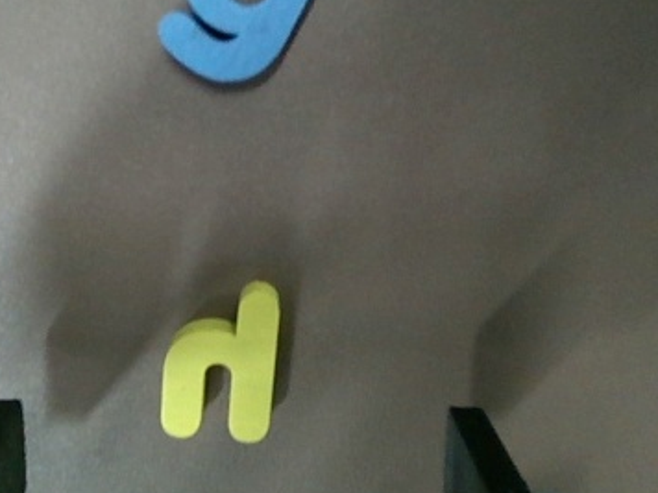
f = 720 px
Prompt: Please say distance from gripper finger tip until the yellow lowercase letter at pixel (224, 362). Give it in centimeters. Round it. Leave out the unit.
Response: 3

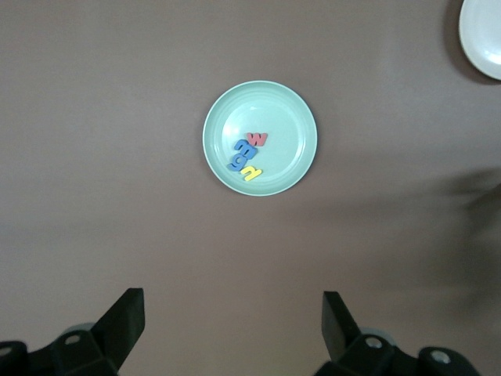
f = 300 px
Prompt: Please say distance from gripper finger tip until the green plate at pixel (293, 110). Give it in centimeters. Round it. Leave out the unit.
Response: 43

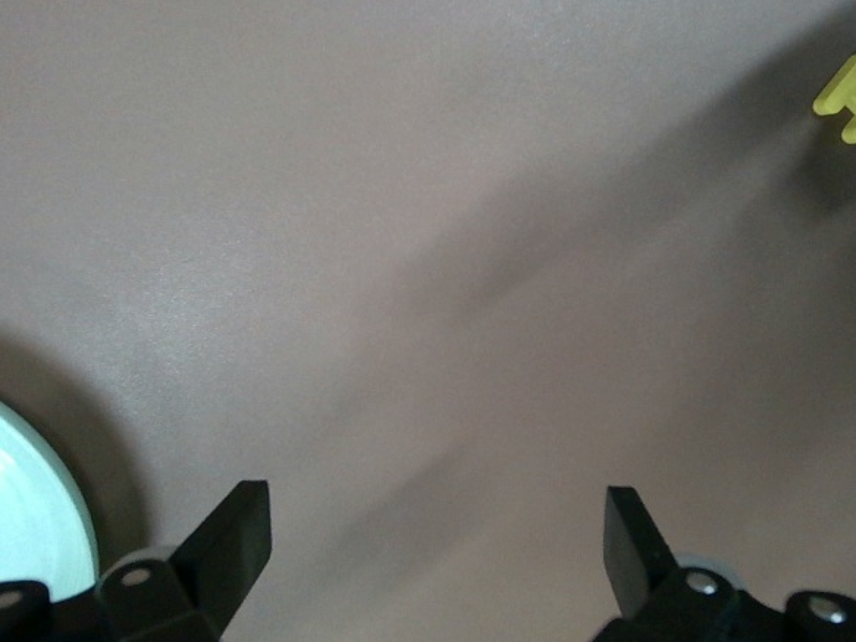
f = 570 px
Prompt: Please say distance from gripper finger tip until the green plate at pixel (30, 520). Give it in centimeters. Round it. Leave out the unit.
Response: 21

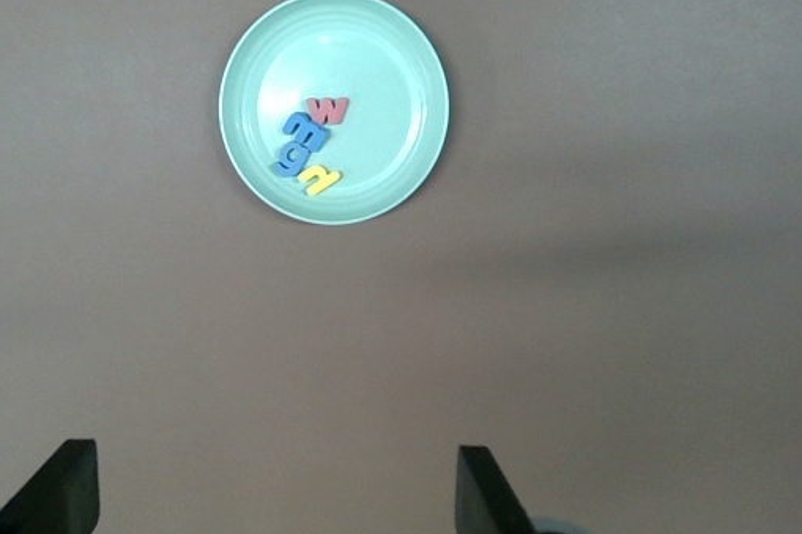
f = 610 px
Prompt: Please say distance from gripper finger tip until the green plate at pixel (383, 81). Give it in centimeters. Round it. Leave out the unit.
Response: 43

